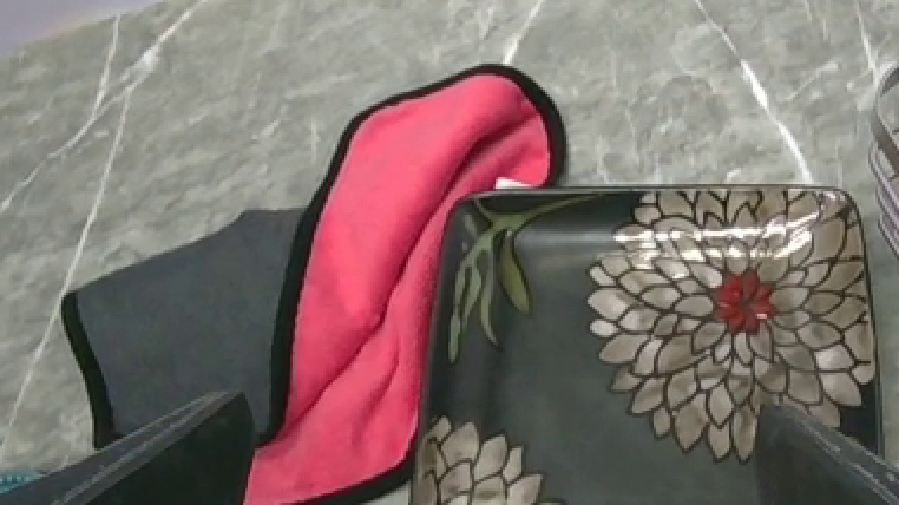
Which direction, left or right, would you tug the square flowered plate at <617, 329> to get it farther from the middle of the image?
right
Moving the square flowered plate at <617, 329> away from the photo's centre by pulling: which side is the puller on, right or left?
right
